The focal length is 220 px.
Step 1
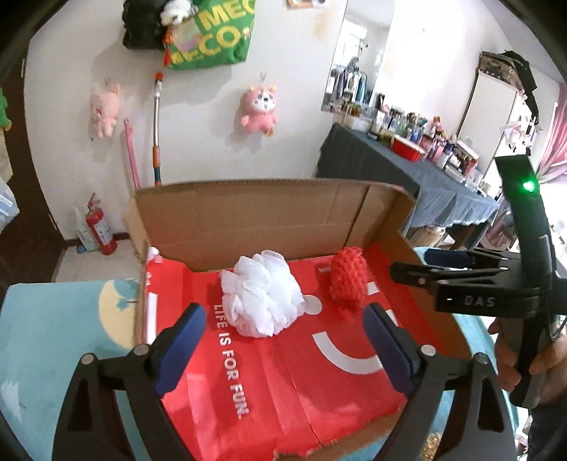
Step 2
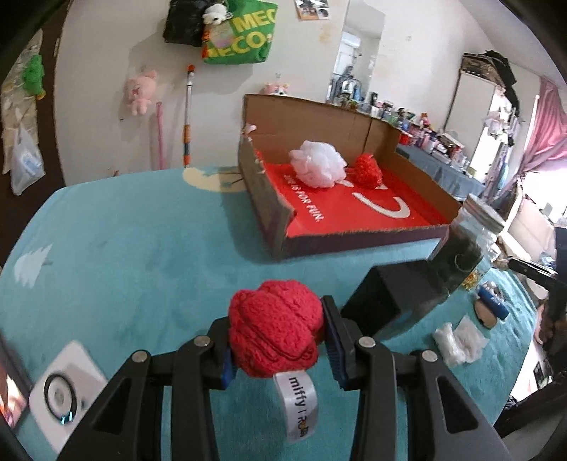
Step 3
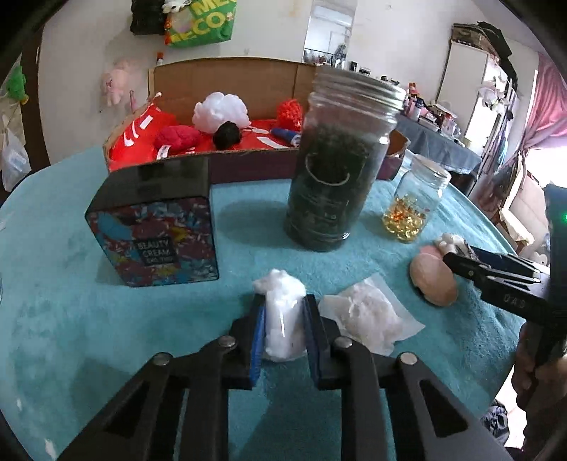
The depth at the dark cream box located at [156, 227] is 9.4 cm.
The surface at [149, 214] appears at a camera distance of 8.7 cm.
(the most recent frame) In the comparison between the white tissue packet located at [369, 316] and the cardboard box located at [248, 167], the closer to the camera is the white tissue packet.
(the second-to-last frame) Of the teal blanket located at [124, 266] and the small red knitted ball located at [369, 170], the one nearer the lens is the teal blanket.
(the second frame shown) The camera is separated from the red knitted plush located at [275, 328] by 8.4 cm.
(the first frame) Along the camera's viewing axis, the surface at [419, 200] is 65.7 cm out.
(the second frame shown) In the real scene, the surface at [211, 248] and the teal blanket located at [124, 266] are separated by 9.9 cm, point to point.
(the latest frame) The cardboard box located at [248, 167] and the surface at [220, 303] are 13.8 cm apart.
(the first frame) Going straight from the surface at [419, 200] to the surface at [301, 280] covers 61.2 cm.
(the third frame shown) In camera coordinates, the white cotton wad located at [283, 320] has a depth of 10.6 cm.
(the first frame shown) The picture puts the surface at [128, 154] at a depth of 83.3 cm.
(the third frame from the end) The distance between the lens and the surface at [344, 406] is 19.3 cm.
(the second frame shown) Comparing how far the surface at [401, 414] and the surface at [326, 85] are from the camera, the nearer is the surface at [401, 414].
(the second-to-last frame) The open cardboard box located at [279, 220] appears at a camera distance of 20.0 cm.
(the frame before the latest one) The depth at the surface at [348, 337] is 8.3 cm.
